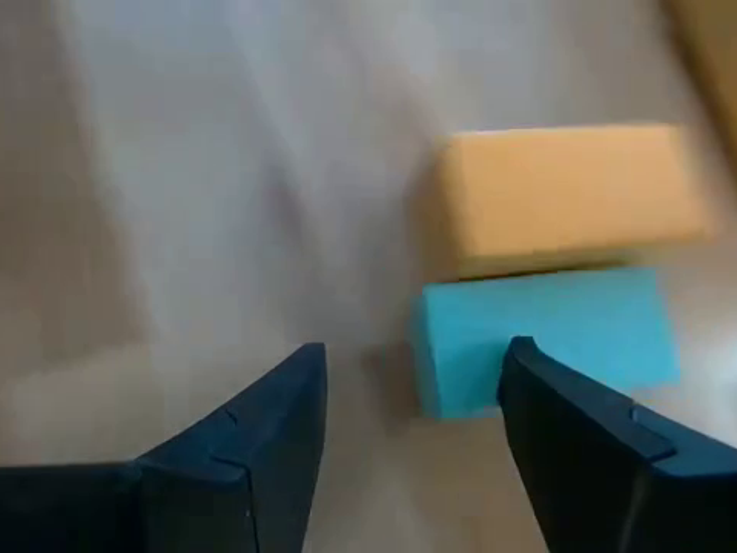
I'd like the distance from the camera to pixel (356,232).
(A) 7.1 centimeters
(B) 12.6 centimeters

B

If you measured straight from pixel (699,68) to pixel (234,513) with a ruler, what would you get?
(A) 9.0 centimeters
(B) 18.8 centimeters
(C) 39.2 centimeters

B

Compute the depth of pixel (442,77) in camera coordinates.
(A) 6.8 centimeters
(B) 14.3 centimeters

B

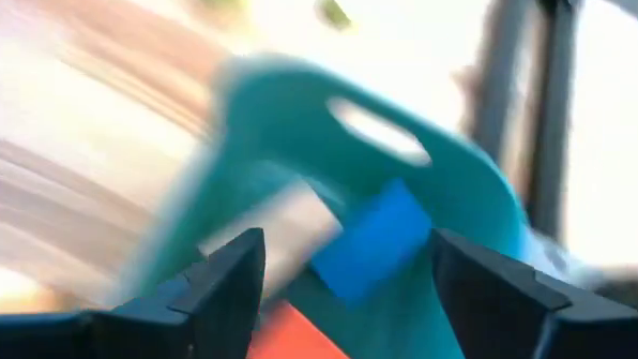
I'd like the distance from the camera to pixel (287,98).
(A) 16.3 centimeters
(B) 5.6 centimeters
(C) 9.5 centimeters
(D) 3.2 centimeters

A

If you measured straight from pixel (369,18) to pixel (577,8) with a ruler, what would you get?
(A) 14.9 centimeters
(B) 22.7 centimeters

B

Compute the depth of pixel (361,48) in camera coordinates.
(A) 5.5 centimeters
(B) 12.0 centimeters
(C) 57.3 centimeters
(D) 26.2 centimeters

D

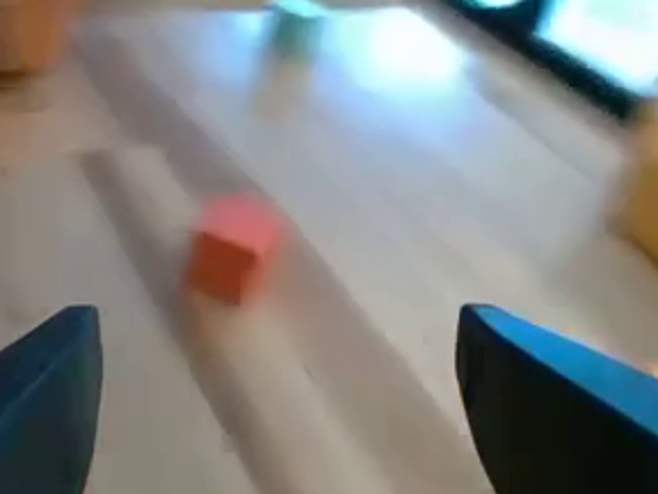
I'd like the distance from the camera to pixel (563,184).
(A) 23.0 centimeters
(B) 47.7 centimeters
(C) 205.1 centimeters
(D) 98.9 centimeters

B

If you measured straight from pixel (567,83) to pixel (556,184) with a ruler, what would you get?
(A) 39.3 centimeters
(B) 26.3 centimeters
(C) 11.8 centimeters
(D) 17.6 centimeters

D

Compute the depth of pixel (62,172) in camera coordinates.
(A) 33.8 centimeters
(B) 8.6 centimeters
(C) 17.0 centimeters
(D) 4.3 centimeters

A

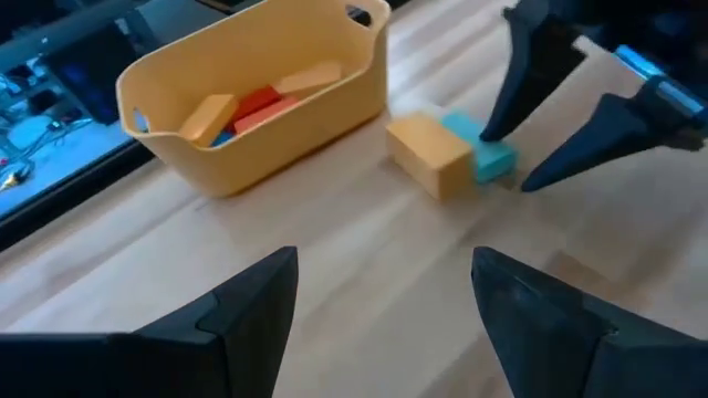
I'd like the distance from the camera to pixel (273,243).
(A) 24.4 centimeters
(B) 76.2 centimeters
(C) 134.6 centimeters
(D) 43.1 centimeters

A

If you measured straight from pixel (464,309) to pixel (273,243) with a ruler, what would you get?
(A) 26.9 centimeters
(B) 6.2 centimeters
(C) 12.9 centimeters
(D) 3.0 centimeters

C

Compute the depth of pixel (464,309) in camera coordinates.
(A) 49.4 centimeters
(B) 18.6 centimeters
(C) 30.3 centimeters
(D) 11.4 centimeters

B

